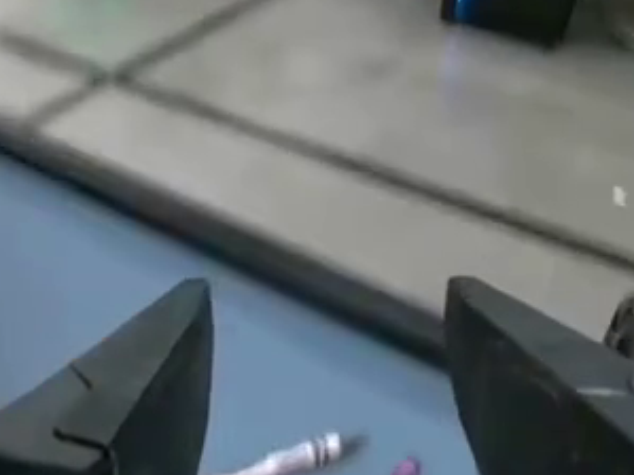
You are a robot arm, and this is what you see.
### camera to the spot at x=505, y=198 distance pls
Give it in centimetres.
Close to 185.1 cm.

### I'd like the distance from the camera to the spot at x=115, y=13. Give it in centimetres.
It's 271.5 cm away.

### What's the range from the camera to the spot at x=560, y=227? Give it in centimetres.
Looks like 177.0 cm.

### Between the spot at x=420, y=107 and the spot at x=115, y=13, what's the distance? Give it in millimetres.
Approximately 1348 mm.

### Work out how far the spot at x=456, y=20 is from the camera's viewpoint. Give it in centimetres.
280.1 cm or so.

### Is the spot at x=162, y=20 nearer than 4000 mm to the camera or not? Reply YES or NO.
YES

